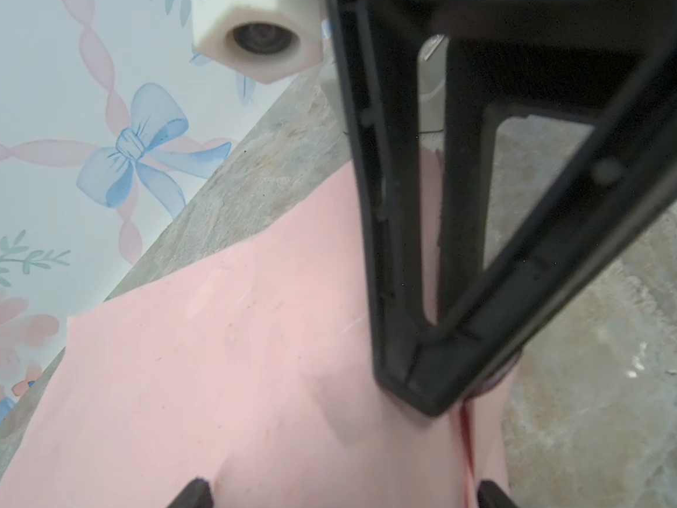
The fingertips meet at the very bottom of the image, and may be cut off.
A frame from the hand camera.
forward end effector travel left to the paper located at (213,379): 39 mm
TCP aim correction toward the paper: Left by 42 mm, up by 2 mm
